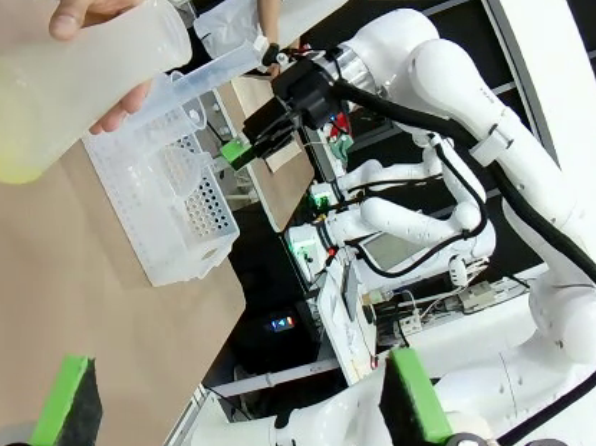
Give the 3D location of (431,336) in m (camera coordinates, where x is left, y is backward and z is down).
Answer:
(-1.210, -4.498, 1.010)

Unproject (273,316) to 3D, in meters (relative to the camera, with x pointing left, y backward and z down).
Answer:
(0.127, -2.762, 0.502)

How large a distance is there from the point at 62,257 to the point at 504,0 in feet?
14.878

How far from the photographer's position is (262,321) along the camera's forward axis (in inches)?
109.72

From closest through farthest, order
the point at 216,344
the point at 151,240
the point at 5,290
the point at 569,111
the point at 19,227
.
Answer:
1. the point at 5,290
2. the point at 19,227
3. the point at 151,240
4. the point at 216,344
5. the point at 569,111

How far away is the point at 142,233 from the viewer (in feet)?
2.117

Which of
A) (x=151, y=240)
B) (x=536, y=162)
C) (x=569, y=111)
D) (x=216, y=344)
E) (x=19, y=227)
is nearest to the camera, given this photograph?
(x=19, y=227)

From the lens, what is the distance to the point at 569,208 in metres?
0.573

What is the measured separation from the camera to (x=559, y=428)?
2806mm

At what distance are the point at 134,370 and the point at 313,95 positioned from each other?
0.411 m

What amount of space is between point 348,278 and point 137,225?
1.814m

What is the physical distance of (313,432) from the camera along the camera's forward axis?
77.4 cm

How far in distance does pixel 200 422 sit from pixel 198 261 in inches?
14.15

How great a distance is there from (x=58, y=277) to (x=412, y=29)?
0.552 m

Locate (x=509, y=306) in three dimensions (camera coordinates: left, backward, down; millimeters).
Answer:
(-1924, -4421, 746)

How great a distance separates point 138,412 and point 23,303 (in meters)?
0.190

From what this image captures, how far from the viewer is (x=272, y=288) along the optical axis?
2.064 meters

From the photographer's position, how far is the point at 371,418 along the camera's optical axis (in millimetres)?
742

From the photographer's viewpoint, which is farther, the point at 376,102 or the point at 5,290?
the point at 376,102

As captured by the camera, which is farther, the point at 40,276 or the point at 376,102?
the point at 376,102

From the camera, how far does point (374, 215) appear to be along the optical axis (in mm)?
1832

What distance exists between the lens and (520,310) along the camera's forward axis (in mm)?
4269
